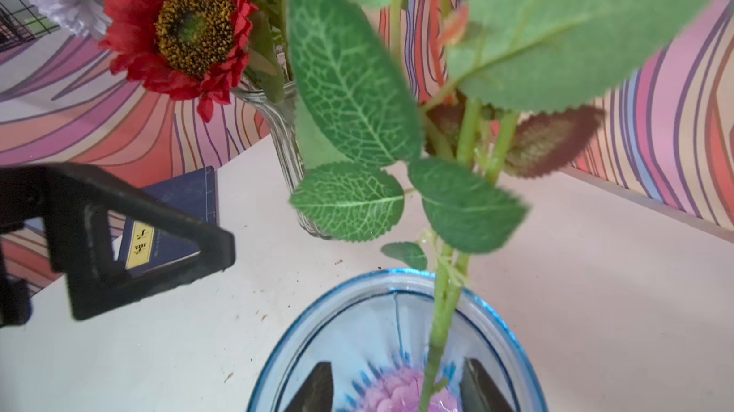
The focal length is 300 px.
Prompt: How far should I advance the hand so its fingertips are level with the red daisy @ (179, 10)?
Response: 15.3 cm

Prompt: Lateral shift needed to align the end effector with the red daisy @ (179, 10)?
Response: Left 12.9 cm

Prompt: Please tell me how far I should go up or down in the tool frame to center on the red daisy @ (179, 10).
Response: Up 10.4 cm

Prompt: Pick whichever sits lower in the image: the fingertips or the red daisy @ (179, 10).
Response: The fingertips

